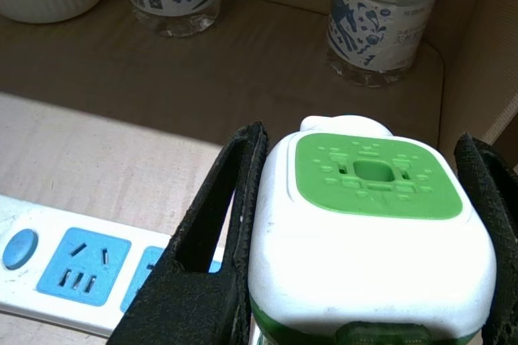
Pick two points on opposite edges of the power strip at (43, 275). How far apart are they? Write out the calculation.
Real size ≈ 5.3 cm
Endpoints: (34, 317), (59, 210)
Apparent size = √((59 - 34)² + (317 - 210)²) = 110 px
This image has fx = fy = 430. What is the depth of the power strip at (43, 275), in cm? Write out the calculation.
Depth = focal length × real size / apparent size = 430 × 5.3 / 110 = 20.7 cm
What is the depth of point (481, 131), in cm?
22.3
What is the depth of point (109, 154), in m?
0.279
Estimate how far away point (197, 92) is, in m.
0.311
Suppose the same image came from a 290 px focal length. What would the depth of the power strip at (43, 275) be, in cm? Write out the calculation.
Depth = focal length × real size / apparent size = 290 × 5.3 / 110 = 14.0 cm
